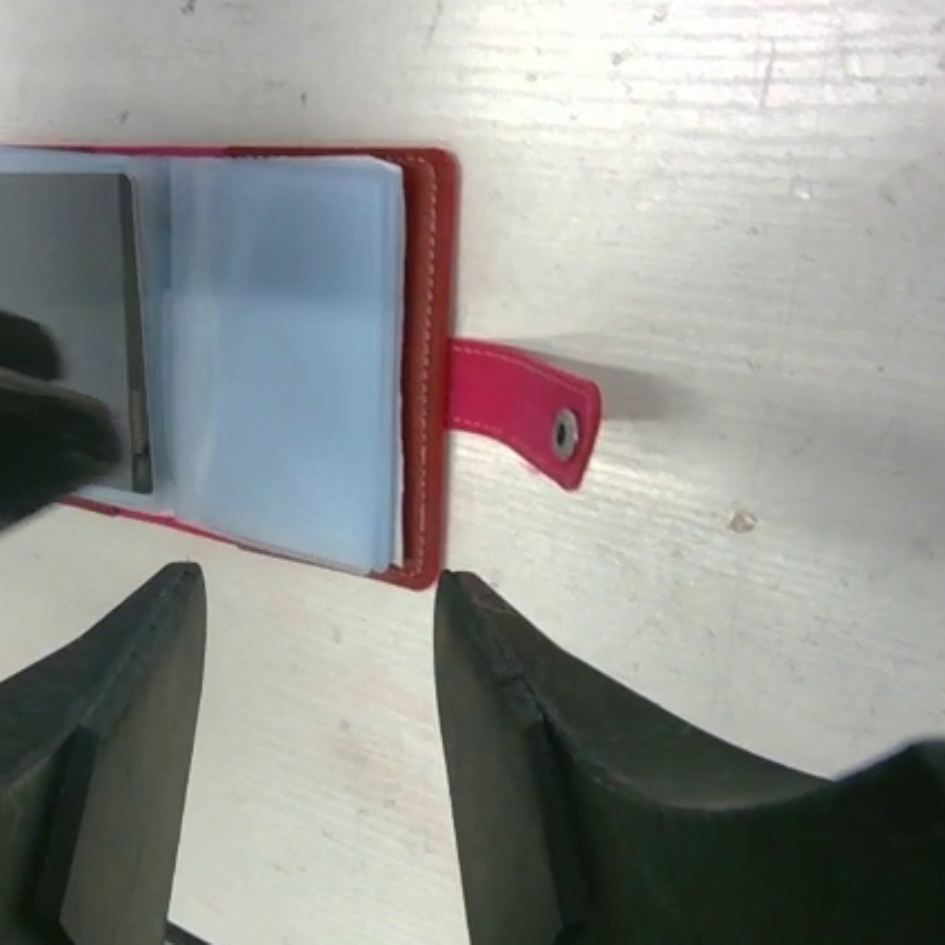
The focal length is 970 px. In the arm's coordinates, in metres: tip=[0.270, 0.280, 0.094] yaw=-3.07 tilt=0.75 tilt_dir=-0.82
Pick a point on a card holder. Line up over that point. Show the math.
Card holder: pixel (227, 272)
Spot straight below the gripper: (504, 448)
Gap right in the picture ≈ -0.071 m
Gap up in the picture ≈ 0.035 m
Picture right, in the arm's axes = (cos(yaw), sin(yaw)) = (cos(-3.07), sin(-3.07)) = (-0.997, -0.072)
Picture up, in the arm's axes = (-sin(yaw), cos(yaw)) = (0.072, -0.997)
Move = gap right * picture right + gap up * picture up = -0.071 * (-0.997, -0.072) + 0.035 * (0.072, -0.997) = (0.073, -0.030) m
Goal = tip + move = (0.270, 0.280) + (0.073, -0.030) = (0.343, 0.250) m
Length of the move = sqrt(0.073^2 + (-0.030)^2) = 0.079 m
Lined up before the move (within 0.02 m)? 0.079 >= 0.02, so no
